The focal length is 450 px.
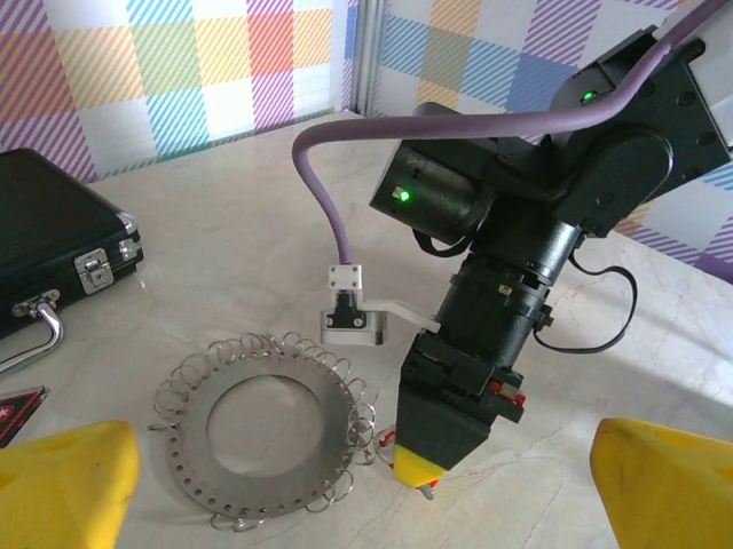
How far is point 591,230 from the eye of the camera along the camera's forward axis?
233 millimetres

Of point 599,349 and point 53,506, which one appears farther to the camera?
point 599,349

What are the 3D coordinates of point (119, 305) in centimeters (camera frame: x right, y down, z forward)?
(-22.3, 2.8, 41.5)

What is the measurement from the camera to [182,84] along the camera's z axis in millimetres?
633

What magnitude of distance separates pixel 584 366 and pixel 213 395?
0.333 metres

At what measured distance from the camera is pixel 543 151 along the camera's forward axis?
0.848ft

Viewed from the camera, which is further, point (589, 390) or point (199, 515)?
point (589, 390)

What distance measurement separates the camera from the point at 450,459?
268mm

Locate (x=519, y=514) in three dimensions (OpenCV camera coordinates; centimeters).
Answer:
(11.0, 16.4, 30.7)

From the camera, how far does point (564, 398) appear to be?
388mm

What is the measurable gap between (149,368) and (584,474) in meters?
0.350

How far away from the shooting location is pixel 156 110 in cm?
62.1

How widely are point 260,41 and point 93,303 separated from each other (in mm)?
490

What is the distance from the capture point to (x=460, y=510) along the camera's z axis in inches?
12.02

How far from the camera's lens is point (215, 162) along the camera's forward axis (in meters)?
0.648

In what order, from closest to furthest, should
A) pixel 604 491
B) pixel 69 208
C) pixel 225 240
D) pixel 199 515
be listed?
pixel 604 491 < pixel 199 515 < pixel 69 208 < pixel 225 240

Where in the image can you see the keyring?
(263,366)

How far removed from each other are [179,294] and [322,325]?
213mm
